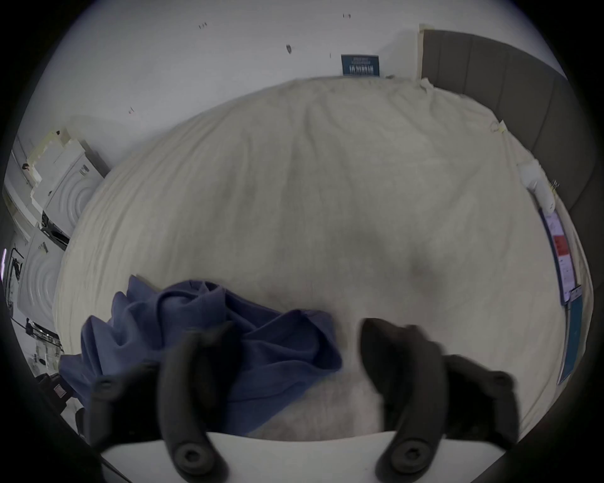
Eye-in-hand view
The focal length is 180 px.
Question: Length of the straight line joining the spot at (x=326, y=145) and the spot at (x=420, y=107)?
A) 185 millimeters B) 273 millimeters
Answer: B) 273 millimeters

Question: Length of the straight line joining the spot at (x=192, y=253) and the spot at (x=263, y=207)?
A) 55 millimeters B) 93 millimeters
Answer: B) 93 millimeters

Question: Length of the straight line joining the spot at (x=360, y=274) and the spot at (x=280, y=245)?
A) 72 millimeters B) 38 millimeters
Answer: A) 72 millimeters

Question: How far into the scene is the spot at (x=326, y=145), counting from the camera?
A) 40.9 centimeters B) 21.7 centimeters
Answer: B) 21.7 centimeters

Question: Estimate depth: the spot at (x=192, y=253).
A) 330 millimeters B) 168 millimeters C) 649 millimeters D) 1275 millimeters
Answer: B) 168 millimeters

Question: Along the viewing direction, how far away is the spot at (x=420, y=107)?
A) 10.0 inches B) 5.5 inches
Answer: A) 10.0 inches

